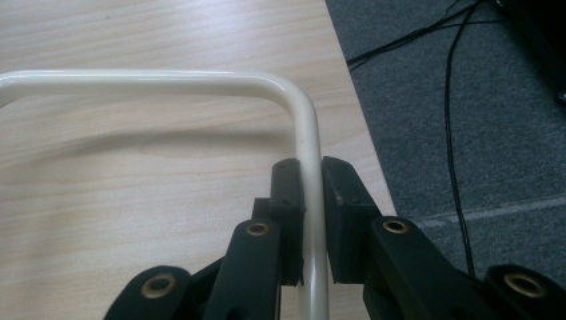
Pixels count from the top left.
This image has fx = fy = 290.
Query: Checking: how far is the bar near <307, 174> from my camera right now?
Result: 9.7 cm
Query: The spot at <247, 84> and the spot at <434, 226>: which one is nearer to the camera?
Result: the spot at <247, 84>
Query: Range to the spot at <551, 214>?
Result: 71.5 cm
Query: Now find how far the spot at <191, 76> is from the bar near <307, 174>.
Result: 7.0 cm
Query: How far is the spot at <110, 270> from where the picture was taken?
Result: 14.0 cm
Query: What's the camera's distance to the spot at <40, 100>?
Result: 18.6 cm
Query: Which has the larger distance to the camera, the spot at <353, 139> or the spot at <191, 76>?
Result: the spot at <353, 139>
